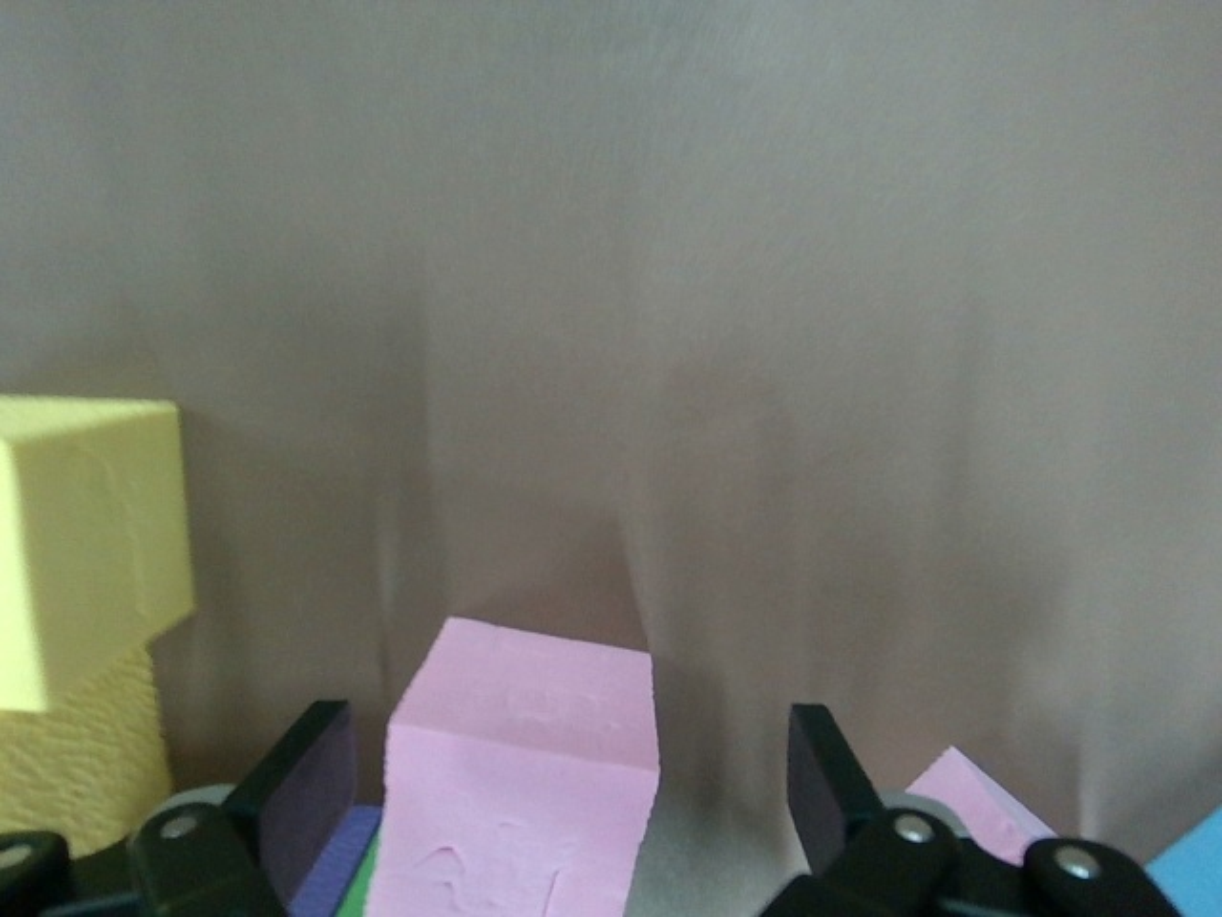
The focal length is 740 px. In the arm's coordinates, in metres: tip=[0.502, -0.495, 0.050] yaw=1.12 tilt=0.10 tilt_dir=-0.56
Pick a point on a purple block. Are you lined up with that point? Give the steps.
Purple block: pixel (358, 835)
Going straight down, the gripper lands at: (570, 746)
Error right in the picture ≈ -0.071 m
Error up in the picture ≈ -0.060 m
Picture right, in the arm's axes = (cos(yaw), sin(yaw)) = (cos(1.12), sin(1.12)) = (0.436, 0.900)
Picture up, in the arm's axes = (-sin(yaw), cos(yaw)) = (-0.900, 0.436)
Move = error right · picture right + error up · picture up = -0.071 · (0.436, 0.900) + (-0.060) · (-0.900, 0.436) = (0.023, -0.090) m
New position = tip + move = (0.502, -0.495) + (0.023, -0.090) = (0.525, -0.585) m
Length of the move = √(0.023² + (-0.090)²) = 0.093 m
Lined up (within 0.02 m)? 0.093 ≥ 0.02, so no
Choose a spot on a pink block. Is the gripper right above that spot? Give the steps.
Pink block: pixel (524, 734)
Going straight down, the gripper lands at: (570, 746)
Error right in the picture ≈ -0.009 m
Error up in the picture ≈ 0.005 m
Picture right, in the arm's axes = (cos(yaw), sin(yaw)) = (cos(1.12), sin(1.12)) = (0.436, 0.900)
Picture up, in the arm's axes = (-sin(yaw), cos(yaw)) = (-0.900, 0.436)
Move = error right · picture right + error up · picture up = -0.009 · (0.436, 0.900) + 0.005 · (-0.900, 0.436) = (-0.008, -0.006) m
New position = tip + move = (0.502, -0.495) + (-0.008, -0.006) = (0.494, -0.501) m
Length of the move = √((-0.008)² + (-0.006)²) = 0.010 m
Lined up (within 0.02 m)? 0.010 < 0.02, so yes
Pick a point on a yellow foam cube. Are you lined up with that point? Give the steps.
Yellow foam cube: pixel (96, 554)
Going straight down, the gripper lands at: (570, 746)
Error right in the picture ≈ -0.116 m
Error up in the picture ≈ 0.040 m
Picture right, in the arm's axes = (cos(yaw), sin(yaw)) = (cos(1.12), sin(1.12)) = (0.436, 0.900)
Picture up, in the arm's axes = (-sin(yaw), cos(yaw)) = (-0.900, 0.436)
Move = error right · picture right + error up · picture up = -0.116 · (0.436, 0.900) + 0.040 · (-0.900, 0.436) = (-0.087, -0.087) m
New position = tip + move = (0.502, -0.495) + (-0.087, -0.087) = (0.415, -0.582) m
Length of the move = √((-0.087)² + (-0.087)²) = 0.123 m
Lined up (within 0.02 m)? 0.123 ≥ 0.02, so no
